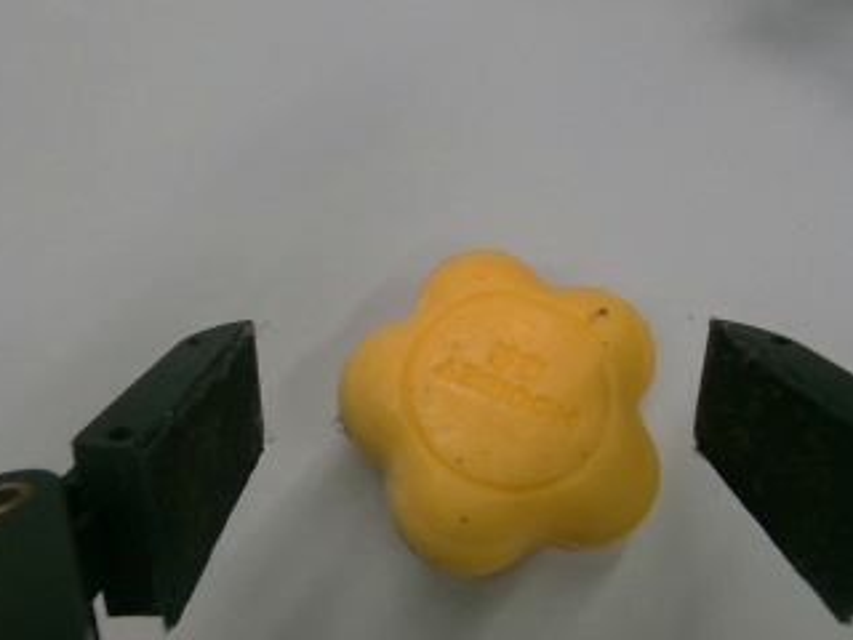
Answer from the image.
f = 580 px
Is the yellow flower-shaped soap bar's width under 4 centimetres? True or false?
False
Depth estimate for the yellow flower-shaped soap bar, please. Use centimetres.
10.9
